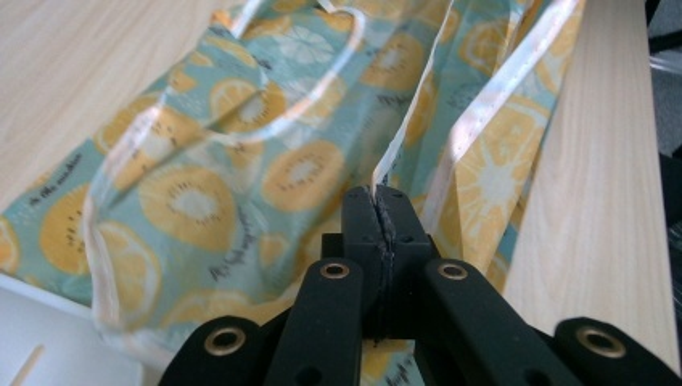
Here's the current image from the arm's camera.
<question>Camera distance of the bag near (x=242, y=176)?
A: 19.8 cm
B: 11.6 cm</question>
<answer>A</answer>
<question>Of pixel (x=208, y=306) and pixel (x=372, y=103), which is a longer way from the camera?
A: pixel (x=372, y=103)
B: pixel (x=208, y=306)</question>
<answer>A</answer>
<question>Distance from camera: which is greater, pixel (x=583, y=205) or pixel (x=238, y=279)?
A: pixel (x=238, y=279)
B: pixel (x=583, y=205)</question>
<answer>B</answer>
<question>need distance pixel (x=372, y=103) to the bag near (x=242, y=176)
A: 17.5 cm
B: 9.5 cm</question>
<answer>B</answer>
